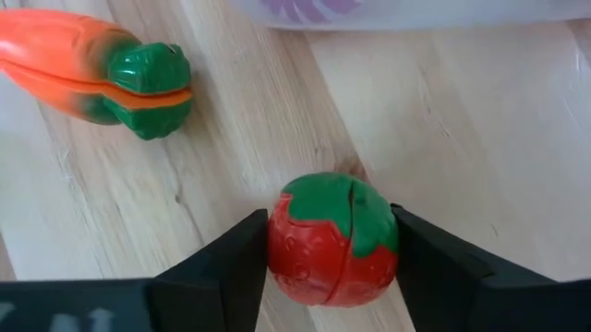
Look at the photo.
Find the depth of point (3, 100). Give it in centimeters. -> Around 15.0 cm.
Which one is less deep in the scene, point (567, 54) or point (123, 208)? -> Looks like point (567, 54).
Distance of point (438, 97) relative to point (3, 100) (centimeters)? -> Close to 20.7 cm.
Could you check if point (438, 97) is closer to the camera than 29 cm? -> yes
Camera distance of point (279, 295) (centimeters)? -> Looks like 12.3 cm.
